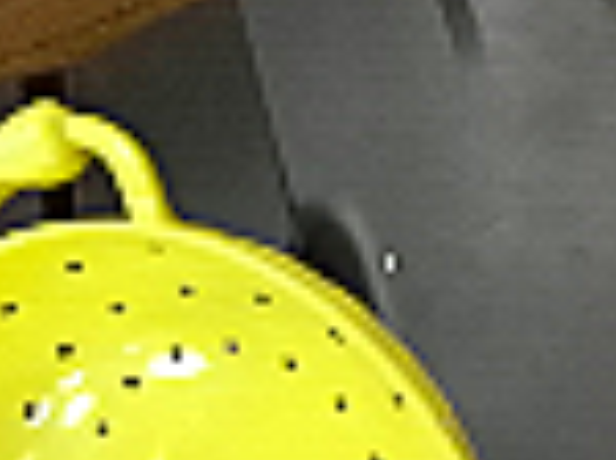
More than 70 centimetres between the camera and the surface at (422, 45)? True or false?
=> False
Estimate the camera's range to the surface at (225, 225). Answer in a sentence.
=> The depth at the surface at (225, 225) is 51.2 centimetres.
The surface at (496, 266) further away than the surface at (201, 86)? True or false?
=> False
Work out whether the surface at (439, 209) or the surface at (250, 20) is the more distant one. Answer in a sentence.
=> Ranking the surface at (439, 209) and the surface at (250, 20) by depth, the farther comes out as the surface at (250, 20).
